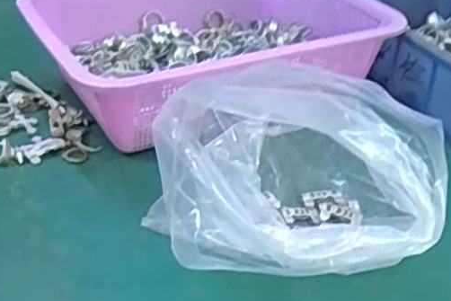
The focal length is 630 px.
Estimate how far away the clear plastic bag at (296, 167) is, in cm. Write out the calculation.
Edge pixels: (157, 163), (447, 163)
Actual span ≈ 18.7 cm
Apparent span = 447 − 157 = 290 px
Depth = focal length × actual span / apparent span = 630 × 18.7 / 290 = 40.6 cm
